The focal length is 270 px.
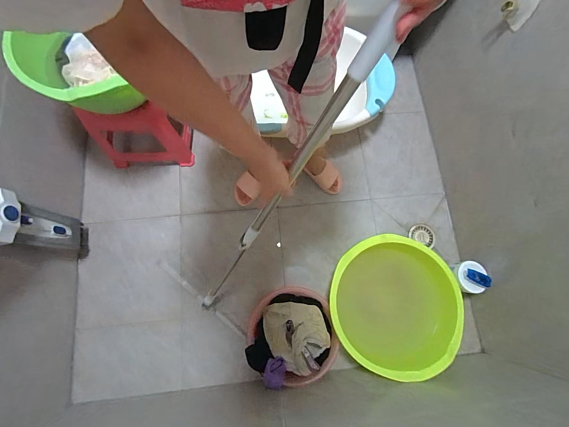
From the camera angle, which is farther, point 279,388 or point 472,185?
point 472,185

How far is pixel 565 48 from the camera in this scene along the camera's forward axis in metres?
0.666

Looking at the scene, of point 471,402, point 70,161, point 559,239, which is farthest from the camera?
point 70,161

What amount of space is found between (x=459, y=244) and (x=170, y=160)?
1241 millimetres

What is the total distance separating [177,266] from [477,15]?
1.355 meters

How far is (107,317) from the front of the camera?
1019 mm

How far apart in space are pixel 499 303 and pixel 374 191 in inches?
23.04

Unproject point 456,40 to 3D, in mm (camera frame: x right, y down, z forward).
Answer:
(634, -638, 996)

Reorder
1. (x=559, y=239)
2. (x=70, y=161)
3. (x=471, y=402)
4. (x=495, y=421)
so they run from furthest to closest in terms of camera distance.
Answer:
(x=70, y=161), (x=471, y=402), (x=495, y=421), (x=559, y=239)

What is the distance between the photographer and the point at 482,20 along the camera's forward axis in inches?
35.01

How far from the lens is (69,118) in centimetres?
106.8

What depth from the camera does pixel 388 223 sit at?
1.129 meters

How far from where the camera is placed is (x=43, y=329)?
33.72 inches

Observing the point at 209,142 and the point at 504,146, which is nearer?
the point at 504,146

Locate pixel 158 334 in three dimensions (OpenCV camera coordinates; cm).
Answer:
(-47.4, 45.6, 101.7)

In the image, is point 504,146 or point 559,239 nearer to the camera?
point 559,239

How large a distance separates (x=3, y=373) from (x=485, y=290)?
147.1cm

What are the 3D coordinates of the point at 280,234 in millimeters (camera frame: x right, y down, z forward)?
(-18, 85, 1114)

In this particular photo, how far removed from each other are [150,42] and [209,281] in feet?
2.827

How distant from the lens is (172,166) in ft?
3.775

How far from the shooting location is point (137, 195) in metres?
1.113

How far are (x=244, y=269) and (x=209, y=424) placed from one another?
19.54 inches

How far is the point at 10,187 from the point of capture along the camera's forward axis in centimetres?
80.7
